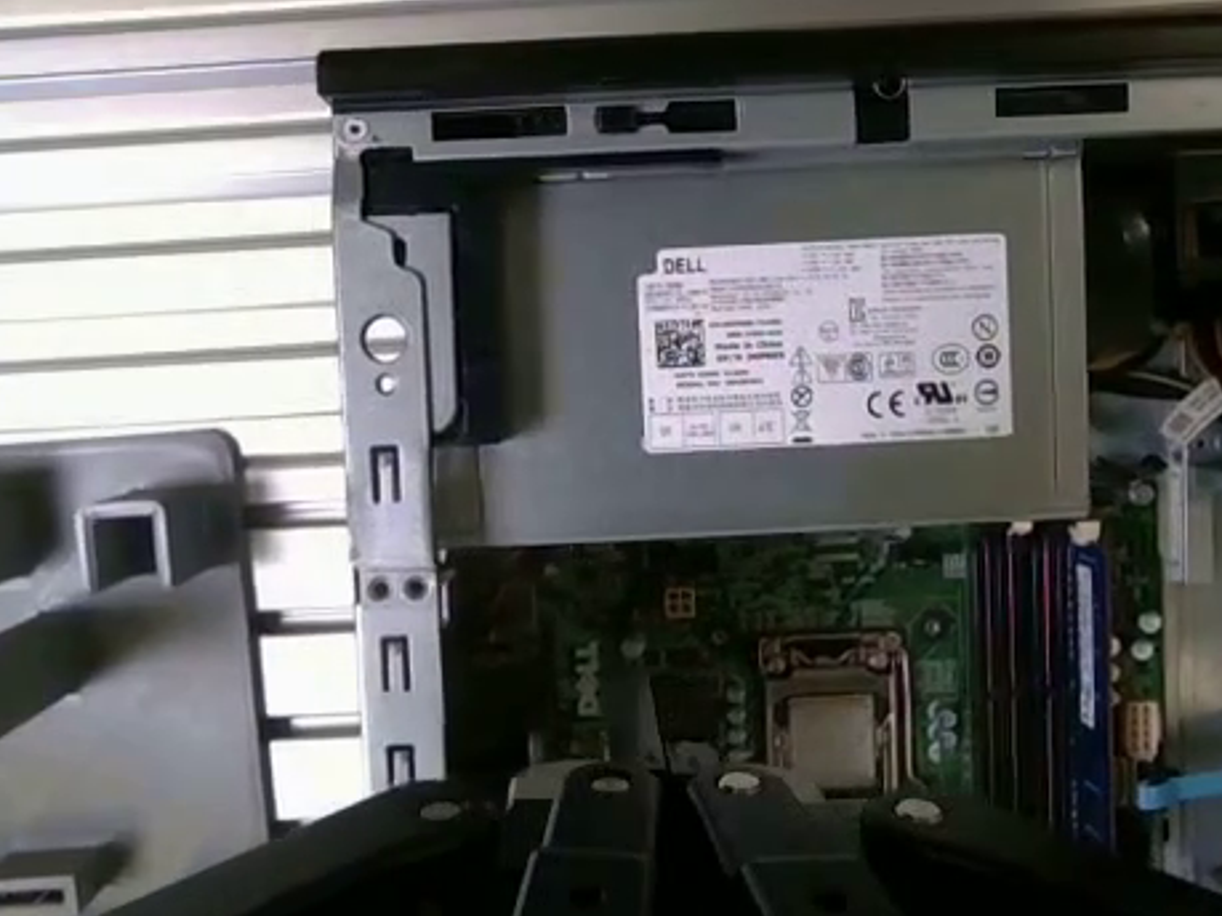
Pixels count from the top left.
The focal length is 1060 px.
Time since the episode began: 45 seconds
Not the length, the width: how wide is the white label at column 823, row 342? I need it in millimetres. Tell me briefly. Maybe 42 mm.
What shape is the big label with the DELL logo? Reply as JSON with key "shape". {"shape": "rectangle"}
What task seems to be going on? Desktop computer disassembly or repair
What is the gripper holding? The gripper doesn't appear to be holding anything.
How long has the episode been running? The episode has been running for 45 seconds.
